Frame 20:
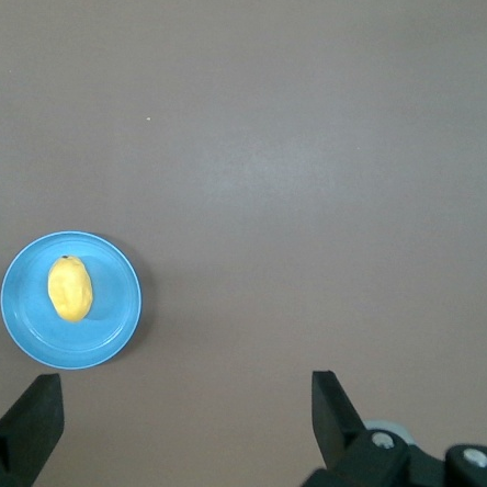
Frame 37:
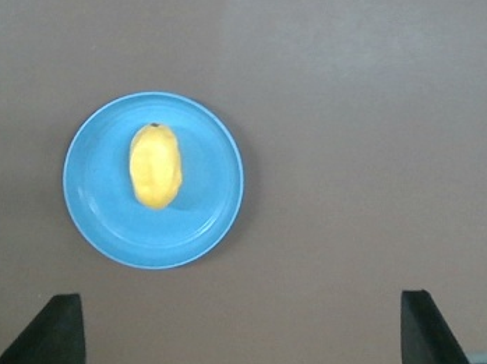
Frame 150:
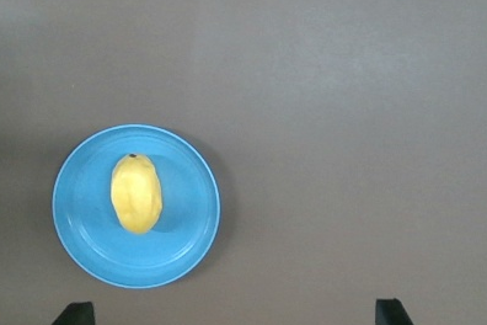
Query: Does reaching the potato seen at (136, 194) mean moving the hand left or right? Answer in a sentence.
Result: From the hand's current position, the potato seen at (136, 194) is to the left.
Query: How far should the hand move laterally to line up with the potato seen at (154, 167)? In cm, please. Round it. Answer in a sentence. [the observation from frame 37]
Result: Seen from the wrist camera, the potato seen at (154, 167) is offset from the fingertips by 11 centimetres left.
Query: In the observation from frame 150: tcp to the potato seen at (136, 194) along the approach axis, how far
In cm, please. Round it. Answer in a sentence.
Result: Projected onto the approach axis, the distance from the fingertips to the potato seen at (136, 194) comes to 36 centimetres.
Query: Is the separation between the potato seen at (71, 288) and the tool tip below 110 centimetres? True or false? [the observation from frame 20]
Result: True
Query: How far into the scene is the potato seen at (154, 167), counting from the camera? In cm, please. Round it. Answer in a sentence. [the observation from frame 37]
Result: The distance between the camera and the potato seen at (154, 167) comes out to 55 centimetres.
